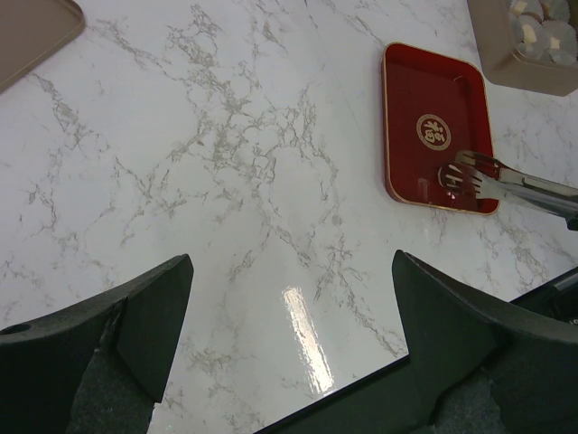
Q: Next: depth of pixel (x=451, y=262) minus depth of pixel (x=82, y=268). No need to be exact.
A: Roughly 12 centimeters farther from the camera.
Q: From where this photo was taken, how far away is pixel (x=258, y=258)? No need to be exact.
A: Pixel (x=258, y=258) sits about 37 centimeters away.
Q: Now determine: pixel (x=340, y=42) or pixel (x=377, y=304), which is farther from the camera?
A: The farther one is pixel (x=340, y=42).
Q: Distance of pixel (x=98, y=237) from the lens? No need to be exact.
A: Approximately 34 centimeters.
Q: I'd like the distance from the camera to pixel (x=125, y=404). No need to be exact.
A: 9 centimeters, roughly.
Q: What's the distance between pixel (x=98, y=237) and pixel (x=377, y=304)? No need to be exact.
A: About 30 centimeters apart.
